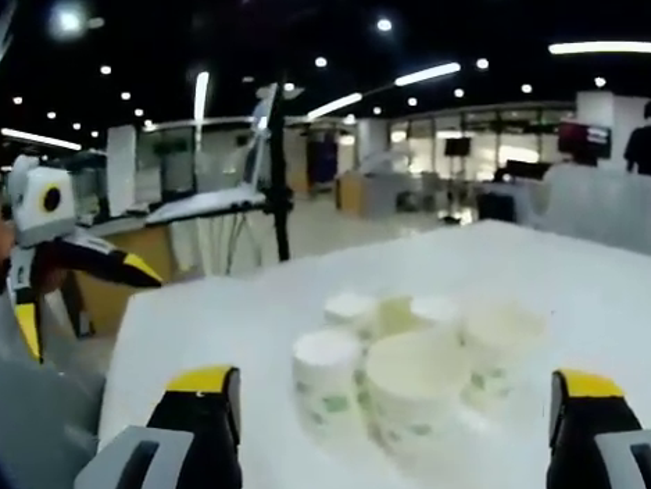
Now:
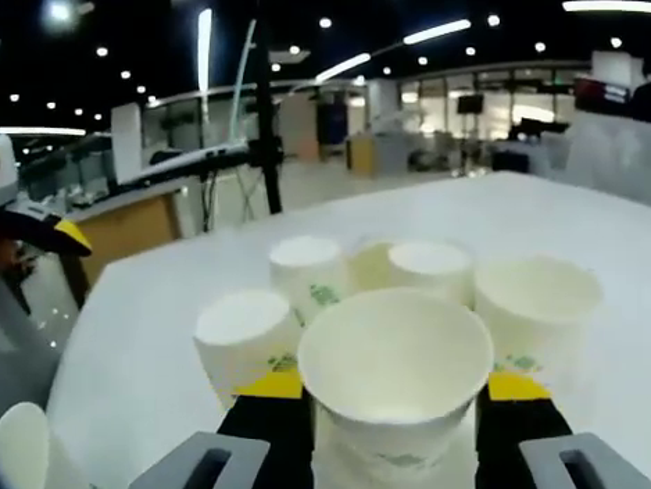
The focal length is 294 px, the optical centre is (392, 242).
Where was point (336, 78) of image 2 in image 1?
[327, 116]
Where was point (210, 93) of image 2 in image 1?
[204, 123]
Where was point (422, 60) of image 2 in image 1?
[412, 101]
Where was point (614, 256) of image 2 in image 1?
[579, 299]
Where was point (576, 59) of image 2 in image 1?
[561, 99]
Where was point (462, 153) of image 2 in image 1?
[449, 194]
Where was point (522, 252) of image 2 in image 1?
[501, 298]
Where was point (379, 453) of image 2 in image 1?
[419, 422]
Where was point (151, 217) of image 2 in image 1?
[150, 246]
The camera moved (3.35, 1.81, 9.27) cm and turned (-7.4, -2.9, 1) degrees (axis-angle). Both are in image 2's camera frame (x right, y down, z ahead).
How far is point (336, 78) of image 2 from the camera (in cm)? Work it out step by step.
Same point in image 1: (327, 116)
Lens distortion: too large to triangulate
Depth ~ 497.7 cm
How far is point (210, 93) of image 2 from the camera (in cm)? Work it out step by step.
Same point in image 1: (204, 123)
Lens distortion: too large to triangulate
Depth ~ 457.8 cm
